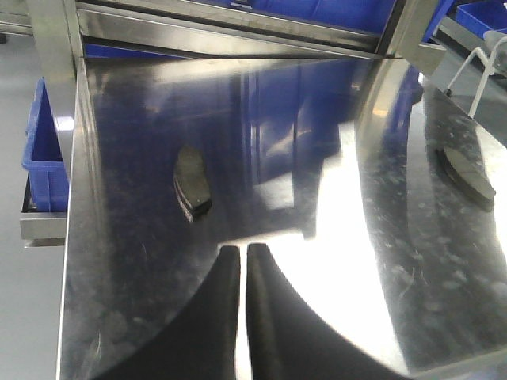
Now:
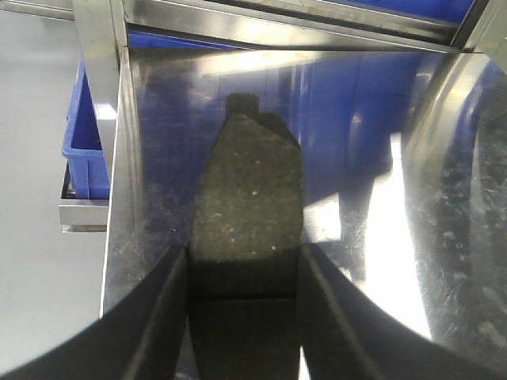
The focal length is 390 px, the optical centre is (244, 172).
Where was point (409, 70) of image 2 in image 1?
[342, 73]
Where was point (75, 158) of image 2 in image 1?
[36, 170]
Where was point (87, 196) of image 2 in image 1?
[48, 209]
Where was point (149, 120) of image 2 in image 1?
[105, 118]
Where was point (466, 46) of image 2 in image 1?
[388, 52]
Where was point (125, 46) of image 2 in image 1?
[81, 56]
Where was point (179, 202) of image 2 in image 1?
[134, 184]
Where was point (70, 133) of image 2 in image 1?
[30, 146]
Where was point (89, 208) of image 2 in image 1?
[50, 220]
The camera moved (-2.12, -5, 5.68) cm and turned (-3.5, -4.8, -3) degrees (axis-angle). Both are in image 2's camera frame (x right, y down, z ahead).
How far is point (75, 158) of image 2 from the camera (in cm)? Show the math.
In image 1: (36, 170)
Lens distortion: small
Corrected for the turn = (36, 170) rotated by (3.5, 4.8, 3) degrees = (77, 137)
Parallax in y = 137 − 158 = -21 px
Pixels from centre = 137 − 172 = -35 px
Depth = (focal length × move down − pixels from centre × move ahead) / parallax = (390 × (-5) − (-35) × 5.68) / (-21) = (-1950 − (-198.8)) / (-21) = -1751.2 / (-21) = 83.4 cm
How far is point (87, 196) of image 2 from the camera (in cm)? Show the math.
In image 1: (48, 209)
Lens distortion: small
Corrected for the turn = (48, 209) rotated by (3.5, 4.8, 3) degrees = (87, 175)
Parallax in y = 175 − 196 = -21 px
Pixels from centre = 175 − 172 = 3 px
Depth = (focal length × move down − pixels from centre × move ahead) / parallax = (390 × (-5) − 3 × 5.68) / (-21) = (-1950 − 17.04) / (-21) = -1967.04 / (-21) = 93.7 cm
